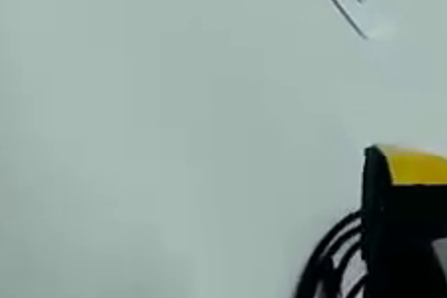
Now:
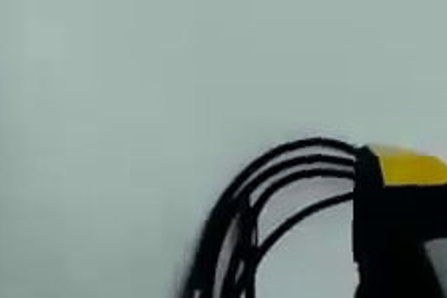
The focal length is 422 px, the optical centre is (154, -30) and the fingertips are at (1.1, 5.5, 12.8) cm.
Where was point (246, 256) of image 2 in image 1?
out of view
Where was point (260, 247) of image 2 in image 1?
out of view
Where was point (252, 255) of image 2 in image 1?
out of view
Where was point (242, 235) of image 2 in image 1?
[329, 292]
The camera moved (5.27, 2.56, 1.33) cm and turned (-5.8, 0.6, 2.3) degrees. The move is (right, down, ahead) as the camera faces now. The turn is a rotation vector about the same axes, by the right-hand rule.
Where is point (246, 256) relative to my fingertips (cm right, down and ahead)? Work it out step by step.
In image 1: out of view, so can't triangulate
Estimated depth ≈ 14.1 cm
Right of the camera ≈ 3.8 cm
Down from the camera ≈ 11.7 cm
From the fingertips = (right, down, depth) − fingertips = (3.8, 11.7, 14.1) − (1.1, 5.5, 12.8) = (2.7, 6.2, 1.3) cm
Would closing now pinch that exact spot? no
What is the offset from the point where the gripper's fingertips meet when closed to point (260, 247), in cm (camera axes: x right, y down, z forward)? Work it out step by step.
In image 1: out of view, so can't triangulate
Estimated depth ≈ 14.3 cm
Right of the camera ≈ 4.3 cm
Down from the camera ≈ 11.4 cm
From the fingertips = (right, down, depth) − fingertips = (4.3, 11.4, 14.3) − (1.1, 5.5, 12.8) = (3.2, 5.9, 1.5) cm
Would closing now pinch that exact spot? no
